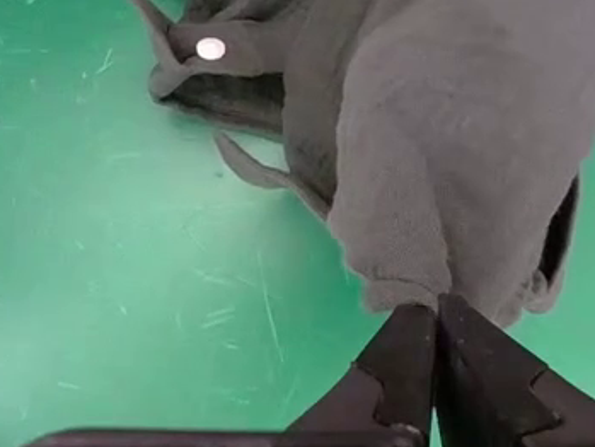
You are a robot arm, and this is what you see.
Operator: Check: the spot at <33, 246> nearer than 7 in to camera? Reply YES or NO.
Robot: NO
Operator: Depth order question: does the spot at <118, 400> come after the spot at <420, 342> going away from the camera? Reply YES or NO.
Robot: YES
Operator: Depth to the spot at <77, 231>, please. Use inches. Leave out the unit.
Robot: 11.4
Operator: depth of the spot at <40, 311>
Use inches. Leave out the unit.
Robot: 11.3
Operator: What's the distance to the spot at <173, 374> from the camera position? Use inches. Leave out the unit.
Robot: 11.2
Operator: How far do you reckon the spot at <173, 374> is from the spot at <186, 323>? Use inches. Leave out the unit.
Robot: 1.0
